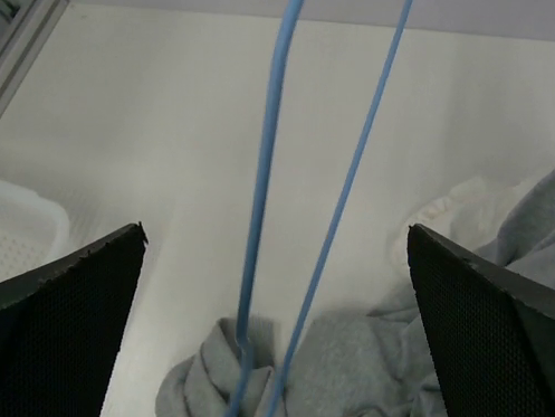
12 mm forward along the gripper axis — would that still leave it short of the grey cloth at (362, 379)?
Yes.
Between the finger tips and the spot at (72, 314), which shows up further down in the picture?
The spot at (72, 314).
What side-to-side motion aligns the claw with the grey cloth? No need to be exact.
Right 73 mm.
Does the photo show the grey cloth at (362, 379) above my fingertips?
No.
